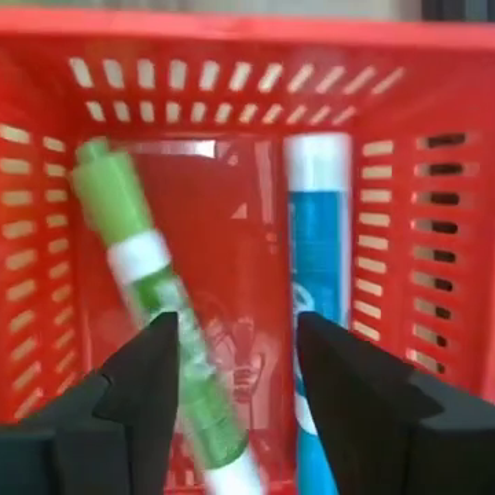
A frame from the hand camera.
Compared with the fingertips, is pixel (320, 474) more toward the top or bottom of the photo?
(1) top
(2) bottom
2
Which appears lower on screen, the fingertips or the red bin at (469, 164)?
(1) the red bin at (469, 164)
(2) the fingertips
2
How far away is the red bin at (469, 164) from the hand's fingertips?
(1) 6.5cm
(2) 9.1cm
1
